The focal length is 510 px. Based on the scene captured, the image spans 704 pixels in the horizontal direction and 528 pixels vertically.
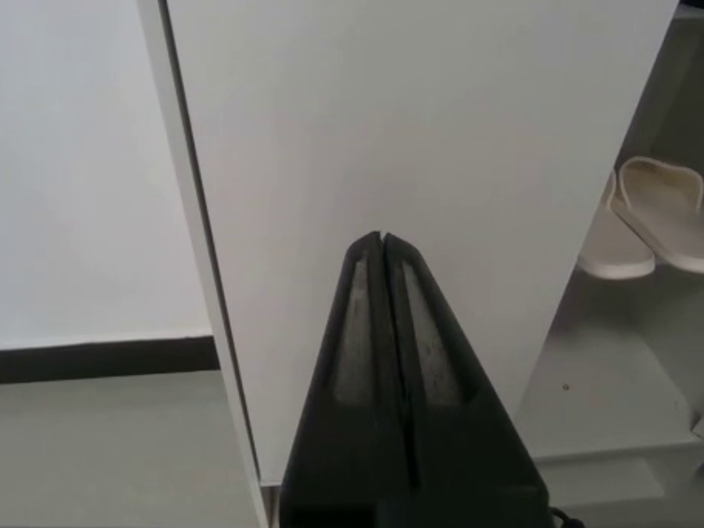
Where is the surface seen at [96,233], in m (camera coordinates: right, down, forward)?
(-0.294, -0.035, 0.576)

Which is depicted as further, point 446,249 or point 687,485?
point 687,485

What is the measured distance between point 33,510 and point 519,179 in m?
0.66

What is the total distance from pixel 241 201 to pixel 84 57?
0.32m

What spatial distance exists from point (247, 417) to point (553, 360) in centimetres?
38.5

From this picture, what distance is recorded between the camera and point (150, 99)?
488mm

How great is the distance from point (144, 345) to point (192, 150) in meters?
0.52

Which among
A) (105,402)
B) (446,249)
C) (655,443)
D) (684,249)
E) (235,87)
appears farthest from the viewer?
(105,402)

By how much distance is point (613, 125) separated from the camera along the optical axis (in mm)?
261

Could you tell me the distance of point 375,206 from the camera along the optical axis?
27.1cm

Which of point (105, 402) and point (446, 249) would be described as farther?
point (105, 402)

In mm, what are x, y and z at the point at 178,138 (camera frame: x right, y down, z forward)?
(-78, -57, 227)

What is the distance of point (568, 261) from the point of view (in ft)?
1.05

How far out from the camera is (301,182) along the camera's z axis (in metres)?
0.25

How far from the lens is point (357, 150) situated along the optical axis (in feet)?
0.81

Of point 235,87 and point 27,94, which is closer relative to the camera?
point 235,87

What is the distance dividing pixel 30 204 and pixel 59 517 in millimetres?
364

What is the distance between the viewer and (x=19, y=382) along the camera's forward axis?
0.69m

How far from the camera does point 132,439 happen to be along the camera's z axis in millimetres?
649

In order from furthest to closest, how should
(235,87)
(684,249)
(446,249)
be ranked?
(684,249)
(446,249)
(235,87)

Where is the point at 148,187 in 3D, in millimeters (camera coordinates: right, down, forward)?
(-221, -83, 548)

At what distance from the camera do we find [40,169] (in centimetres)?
51.9

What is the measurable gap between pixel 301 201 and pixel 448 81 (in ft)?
0.30
